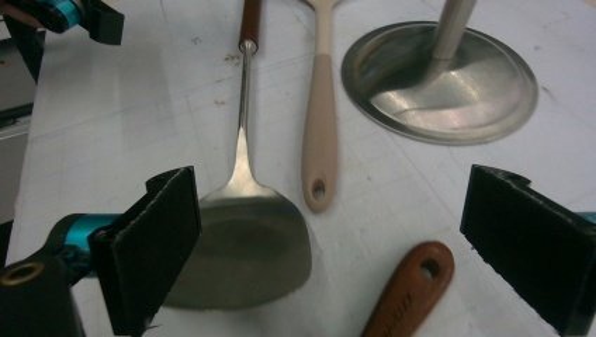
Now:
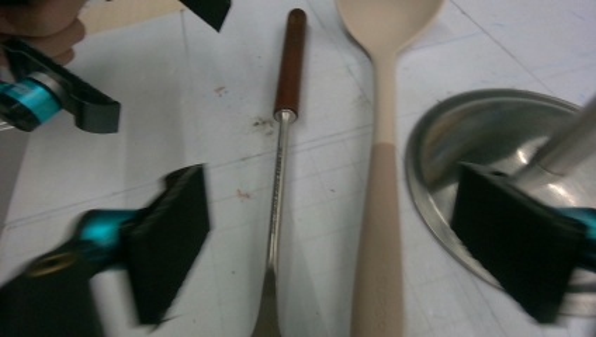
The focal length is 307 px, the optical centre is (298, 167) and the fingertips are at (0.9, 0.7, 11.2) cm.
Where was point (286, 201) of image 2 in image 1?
[252, 102]
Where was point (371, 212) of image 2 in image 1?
[313, 95]
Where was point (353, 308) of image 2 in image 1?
[303, 152]
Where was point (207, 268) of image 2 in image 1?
[195, 148]
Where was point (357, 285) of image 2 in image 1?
[305, 138]
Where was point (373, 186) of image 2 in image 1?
[314, 80]
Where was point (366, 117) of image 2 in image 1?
[311, 47]
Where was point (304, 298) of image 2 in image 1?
[268, 157]
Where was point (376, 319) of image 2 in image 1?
[317, 151]
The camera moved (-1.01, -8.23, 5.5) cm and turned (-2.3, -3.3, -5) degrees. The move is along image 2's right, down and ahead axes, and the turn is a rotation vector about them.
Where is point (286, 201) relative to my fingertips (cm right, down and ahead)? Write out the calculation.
Same point in image 1: (252, 102)
Lens distortion: small
With the camera's turn undone = (252, 102) rotated by (2.3, 3.3, 5) degrees = (276, 86)
Shift in y = 86 - 201 = -115 px
Pixels from centre = 86 - 167 = -81 px
Depth = (focal length * move down - pixels from centre * move ahead) / shift = (307 * (-8.23) - (-81) * 5.5) / (-115) = (-2526.61 - (-445.5)) / (-115) = -2081.11 / (-115) = 18.1 cm
Right of the camera = (x - centre x) * depth / focal length = (286 - 298) * 18.1 / 307 = -0.7 cm
Down from the camera = (y - centre y) * depth / focal length = (201 - 167) * 18.1 / 307 = 2.0 cm
Offset = (right, down, depth) - fingertips = (-0.7, 2.0, 18.1) - (0.9, 0.7, 11.2) = (-1.6, 1.3, 6.9) cm
Would closing now pinch that exact spot? no
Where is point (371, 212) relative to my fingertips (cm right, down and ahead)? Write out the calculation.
Same point in image 1: (313, 95)
Lens distortion: small
With the camera's turn undone = (313, 95) rotated by (2.3, 3.3, 5) degrees = (338, 84)
Shift in y = 84 - 212 = -128 px
Pixels from centre = 84 - 167 = -83 px
Depth = (focal length * move down - pixels from centre * move ahead) / shift = (307 * (-8.23) - (-83) * 5.5) / (-128) = (-2526.61 - (-456.5)) / (-128) = -2070.11 / (-128) = 16.2 cm
Right of the camera = (x - centre x) * depth / focal length = (371 - 298) * 16.2 / 307 = 3.9 cm
Down from the camera = (y - centre y) * depth / focal length = (212 - 167) * 16.2 / 307 = 2.4 cm
Offset = (right, down, depth) - fingertips = (3.9, 2.4, 16.2) - (0.9, 0.7, 11.2) = (3.0, 1.7, 5.0) cm
Would closing now pinch that exact spot? no
